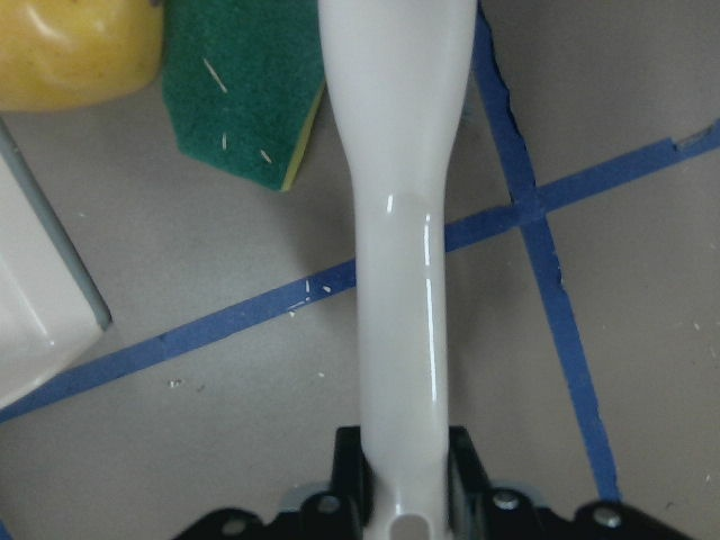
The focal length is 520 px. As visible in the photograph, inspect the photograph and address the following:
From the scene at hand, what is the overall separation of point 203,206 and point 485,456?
14.5 centimetres

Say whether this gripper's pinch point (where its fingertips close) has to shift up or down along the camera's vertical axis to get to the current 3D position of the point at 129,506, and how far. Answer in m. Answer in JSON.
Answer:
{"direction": "down", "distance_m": 0.036}

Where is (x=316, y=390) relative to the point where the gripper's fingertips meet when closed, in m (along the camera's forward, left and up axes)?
(0.039, 0.029, 0.012)

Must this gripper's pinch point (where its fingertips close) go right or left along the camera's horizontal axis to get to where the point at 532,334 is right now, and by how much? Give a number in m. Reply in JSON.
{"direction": "right", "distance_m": 0.052}

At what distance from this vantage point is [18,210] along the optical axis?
0.577 feet

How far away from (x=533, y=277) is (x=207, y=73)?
13.3 cm

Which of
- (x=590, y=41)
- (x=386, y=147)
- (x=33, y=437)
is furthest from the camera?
(x=33, y=437)

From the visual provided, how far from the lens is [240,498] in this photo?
0.210 m

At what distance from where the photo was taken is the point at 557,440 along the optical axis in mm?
210

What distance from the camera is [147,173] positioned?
6.94 inches

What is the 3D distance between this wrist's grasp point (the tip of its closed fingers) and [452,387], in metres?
0.049

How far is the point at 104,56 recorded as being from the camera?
151mm

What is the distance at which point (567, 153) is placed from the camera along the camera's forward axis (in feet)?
0.594

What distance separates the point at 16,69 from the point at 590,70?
177 millimetres

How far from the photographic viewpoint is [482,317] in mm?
195

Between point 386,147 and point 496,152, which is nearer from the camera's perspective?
point 386,147

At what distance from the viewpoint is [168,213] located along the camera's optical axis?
18.0 cm

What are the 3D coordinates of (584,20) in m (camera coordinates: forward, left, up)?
(0.170, -0.073, 0.082)

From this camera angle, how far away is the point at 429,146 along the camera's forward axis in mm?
136

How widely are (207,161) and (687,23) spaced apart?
16.6 cm

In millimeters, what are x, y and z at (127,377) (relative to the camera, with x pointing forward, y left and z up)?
(194, 87, -39)

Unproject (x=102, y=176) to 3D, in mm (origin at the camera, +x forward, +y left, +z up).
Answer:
(176, 87, 32)

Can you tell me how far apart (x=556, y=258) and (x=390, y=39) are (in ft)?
0.335

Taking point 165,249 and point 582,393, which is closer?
point 165,249

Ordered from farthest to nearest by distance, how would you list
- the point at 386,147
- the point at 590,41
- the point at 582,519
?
the point at 590,41, the point at 386,147, the point at 582,519

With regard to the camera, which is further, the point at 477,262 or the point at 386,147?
the point at 477,262
